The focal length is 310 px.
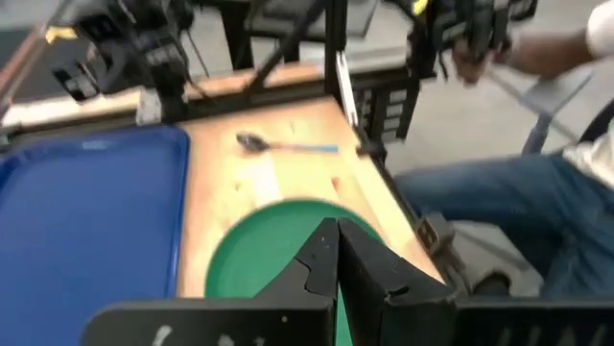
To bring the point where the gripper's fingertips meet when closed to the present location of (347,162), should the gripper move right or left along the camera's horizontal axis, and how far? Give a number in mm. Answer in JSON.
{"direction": "right", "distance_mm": 61}

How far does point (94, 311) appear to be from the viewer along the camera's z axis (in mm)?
411

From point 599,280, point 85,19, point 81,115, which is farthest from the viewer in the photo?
point 81,115

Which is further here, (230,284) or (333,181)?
(333,181)

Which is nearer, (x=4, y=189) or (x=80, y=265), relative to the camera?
(x=80, y=265)

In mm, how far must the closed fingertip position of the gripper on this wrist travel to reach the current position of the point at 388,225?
404

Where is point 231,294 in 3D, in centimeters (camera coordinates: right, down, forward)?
(-10.3, 15.6, 41.0)

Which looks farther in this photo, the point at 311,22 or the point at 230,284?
the point at 311,22

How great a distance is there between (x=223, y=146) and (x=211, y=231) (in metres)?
0.19

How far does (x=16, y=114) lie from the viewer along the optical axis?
647 millimetres

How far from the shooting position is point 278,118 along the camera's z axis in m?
0.67

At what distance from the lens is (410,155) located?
4.933 ft

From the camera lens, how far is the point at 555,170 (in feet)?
2.01

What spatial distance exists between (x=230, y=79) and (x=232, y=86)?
2.9 cm

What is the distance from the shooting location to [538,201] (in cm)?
61.3

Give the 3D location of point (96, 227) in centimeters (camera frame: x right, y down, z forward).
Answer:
(-34.3, 8.2, 49.5)

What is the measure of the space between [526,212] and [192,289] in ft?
2.10

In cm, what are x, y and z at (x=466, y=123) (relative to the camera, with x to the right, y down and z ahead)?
(84.0, -28.2, 165.3)

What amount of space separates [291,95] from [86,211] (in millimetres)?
438

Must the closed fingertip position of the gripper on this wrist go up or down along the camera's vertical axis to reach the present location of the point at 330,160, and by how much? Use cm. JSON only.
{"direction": "up", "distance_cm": 5.0}

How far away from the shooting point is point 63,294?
1.396ft

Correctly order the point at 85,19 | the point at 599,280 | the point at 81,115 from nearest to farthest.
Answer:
1. the point at 85,19
2. the point at 599,280
3. the point at 81,115

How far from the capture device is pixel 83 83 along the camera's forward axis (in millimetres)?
436

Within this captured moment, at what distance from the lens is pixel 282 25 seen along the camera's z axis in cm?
75.9

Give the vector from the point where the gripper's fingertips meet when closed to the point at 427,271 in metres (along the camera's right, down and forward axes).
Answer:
(0.157, 0.116, 0.331)

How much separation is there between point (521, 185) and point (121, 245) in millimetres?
742

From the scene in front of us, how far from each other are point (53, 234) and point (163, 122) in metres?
0.27
